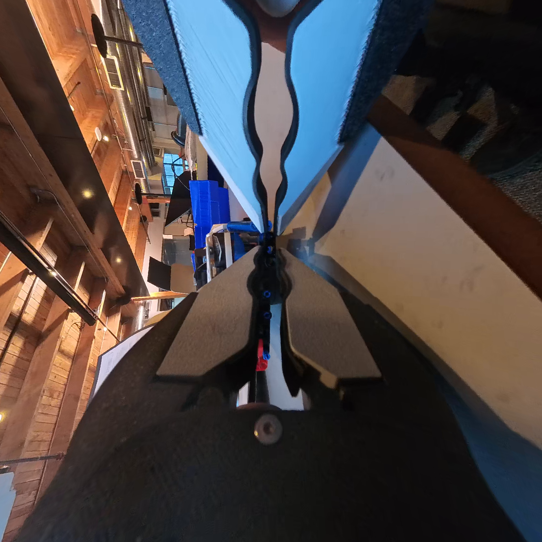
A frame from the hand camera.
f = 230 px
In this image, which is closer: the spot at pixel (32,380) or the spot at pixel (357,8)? spot at pixel (357,8)
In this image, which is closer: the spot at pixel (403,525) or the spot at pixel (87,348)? spot at pixel (403,525)
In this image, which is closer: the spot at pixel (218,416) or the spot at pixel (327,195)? spot at pixel (218,416)
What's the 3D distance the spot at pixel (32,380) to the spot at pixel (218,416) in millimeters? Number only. 5287
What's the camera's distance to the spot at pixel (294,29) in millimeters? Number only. 71
